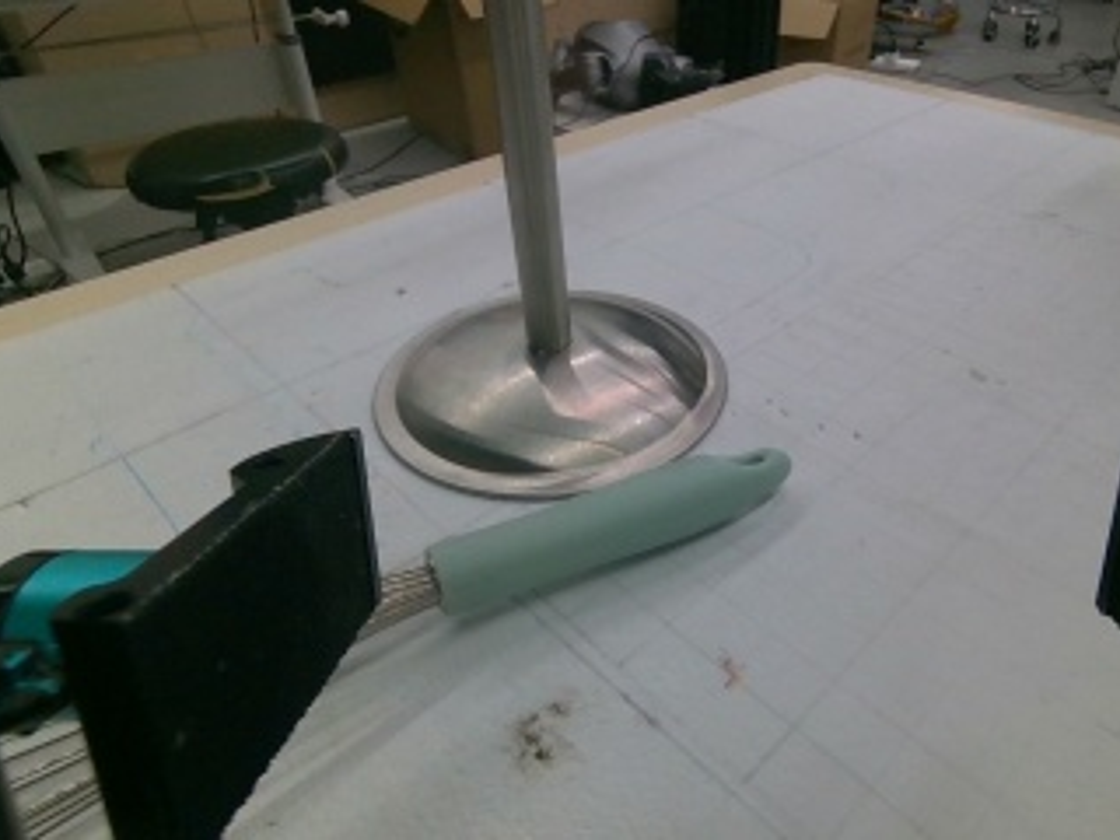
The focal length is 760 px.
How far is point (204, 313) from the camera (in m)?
0.37
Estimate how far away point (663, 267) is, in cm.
41.5
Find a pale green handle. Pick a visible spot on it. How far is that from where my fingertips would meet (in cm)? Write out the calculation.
Where the fingertips would meet: at (730, 463), depth ≈ 11.2 cm
Pale green handle: at (680, 498), depth ≈ 24.3 cm
Forward = object depth - fingertip depth = 24.3 - 11.2 = 13.1 cm
Right of the fingertips ≈ -0.3 cm
Down from the fingertips ≈ 1.9 cm
Distance = √(forward² + right² + down²) = √(13.1² + (-0.3)² + 1.9²) = 13.2 cm
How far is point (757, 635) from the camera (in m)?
0.22
